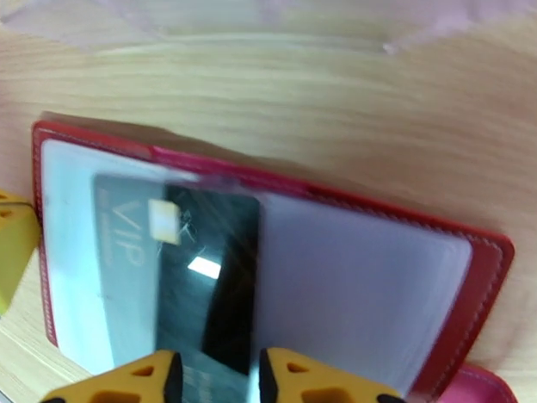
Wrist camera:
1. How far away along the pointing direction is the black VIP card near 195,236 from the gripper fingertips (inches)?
0.8 inches
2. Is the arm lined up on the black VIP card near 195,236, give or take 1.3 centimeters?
no
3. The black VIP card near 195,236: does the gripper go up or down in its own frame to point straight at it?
up
